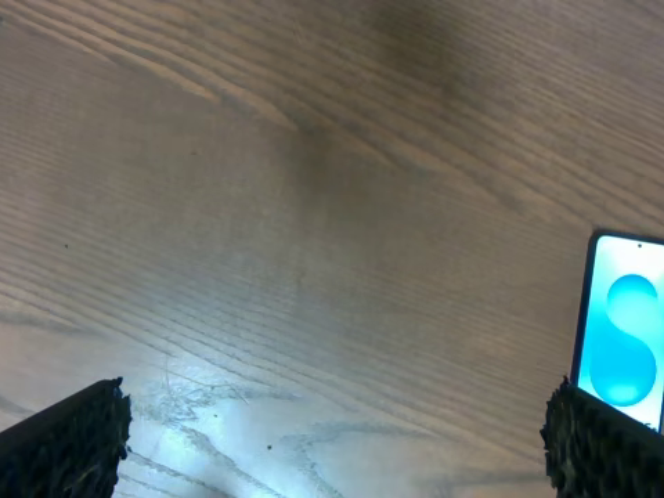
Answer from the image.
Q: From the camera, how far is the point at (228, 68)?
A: About 32.4 centimetres from the camera.
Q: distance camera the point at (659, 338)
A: Roughly 33.9 centimetres.
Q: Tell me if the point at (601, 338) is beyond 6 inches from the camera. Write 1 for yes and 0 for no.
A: 1
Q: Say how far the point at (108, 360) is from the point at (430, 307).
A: Around 23.1 centimetres.
